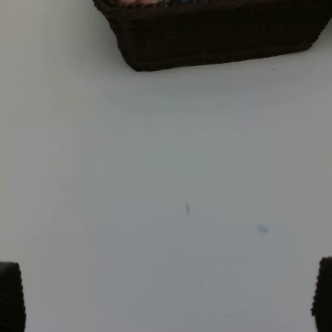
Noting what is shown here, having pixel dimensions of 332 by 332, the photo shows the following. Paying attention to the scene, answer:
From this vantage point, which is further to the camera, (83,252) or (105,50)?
(105,50)

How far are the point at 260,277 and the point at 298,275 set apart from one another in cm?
3.1

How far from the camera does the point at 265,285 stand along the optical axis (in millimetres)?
349

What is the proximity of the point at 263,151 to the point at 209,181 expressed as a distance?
0.211ft

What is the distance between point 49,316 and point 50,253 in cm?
5.2

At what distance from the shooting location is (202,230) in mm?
376

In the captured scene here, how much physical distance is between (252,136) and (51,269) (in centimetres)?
22.8

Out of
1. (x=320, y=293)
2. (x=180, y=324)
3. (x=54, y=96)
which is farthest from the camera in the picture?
(x=54, y=96)

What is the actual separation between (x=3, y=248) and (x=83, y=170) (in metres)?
0.099

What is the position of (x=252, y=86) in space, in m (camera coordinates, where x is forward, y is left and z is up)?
(0.477, -0.094, 0.086)

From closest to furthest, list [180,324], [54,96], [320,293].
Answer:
[320,293]
[180,324]
[54,96]

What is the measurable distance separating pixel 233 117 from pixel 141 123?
94 mm

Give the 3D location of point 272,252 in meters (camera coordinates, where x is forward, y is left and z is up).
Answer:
(0.365, -0.088, -0.072)

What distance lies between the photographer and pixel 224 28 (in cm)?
42.6

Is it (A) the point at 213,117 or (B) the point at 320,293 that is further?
(A) the point at 213,117

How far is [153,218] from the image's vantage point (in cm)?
38.3

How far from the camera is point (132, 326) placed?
12.95 inches

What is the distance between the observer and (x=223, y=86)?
477 mm

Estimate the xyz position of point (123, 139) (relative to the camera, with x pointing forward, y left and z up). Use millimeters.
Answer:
(433, 43, 27)

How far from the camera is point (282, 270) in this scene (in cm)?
35.6

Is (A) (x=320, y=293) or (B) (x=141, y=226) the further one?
(B) (x=141, y=226)

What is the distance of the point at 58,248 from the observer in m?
0.365

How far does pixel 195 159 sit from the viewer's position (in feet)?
1.377
